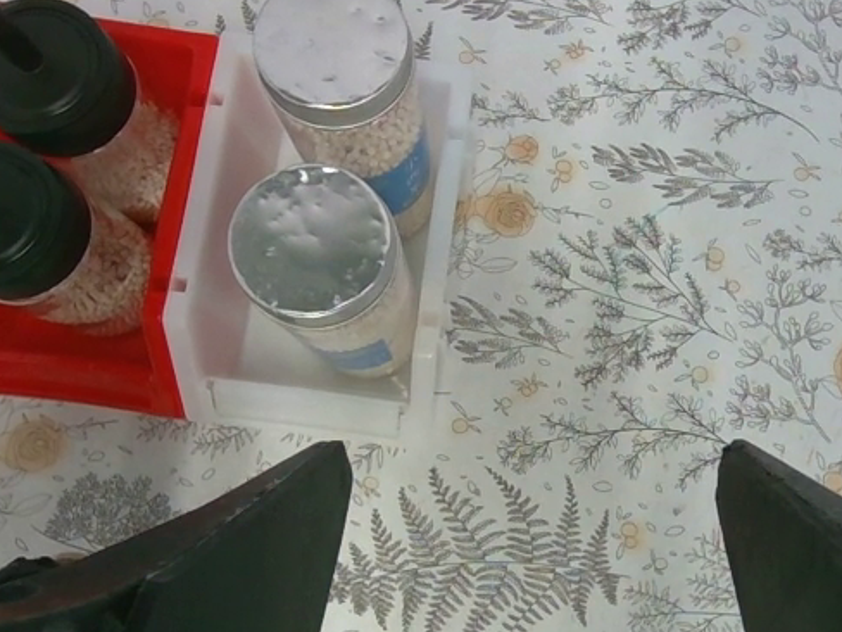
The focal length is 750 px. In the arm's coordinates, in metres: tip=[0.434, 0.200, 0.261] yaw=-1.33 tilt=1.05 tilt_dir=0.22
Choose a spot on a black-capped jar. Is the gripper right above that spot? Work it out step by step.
Black-capped jar: pixel (6, 232)
Spot straight below the gripper: (512, 484)
Gap right in the picture: about -0.205 m
Gap up in the picture: about 0.096 m
Picture right, in the arm's axes = (cos(yaw), sin(yaw)) = (cos(-1.33), sin(-1.33)) = (0.238, -0.971)
Picture up, in the arm's axes = (-sin(yaw), cos(yaw)) = (0.971, 0.238)
Move = gap right * picture right + gap up * picture up = -0.205 * (0.238, -0.971) + 0.096 * (0.971, 0.238) = (0.044, 0.222) m
New position = tip + move = (0.434, 0.200) + (0.044, 0.222) = (0.478, 0.422) m
Distance to move = sqrt(0.044^2 + 0.222^2) = 0.226 m
Lined up (within 0.02 m)? 0.226 >= 0.02, so no
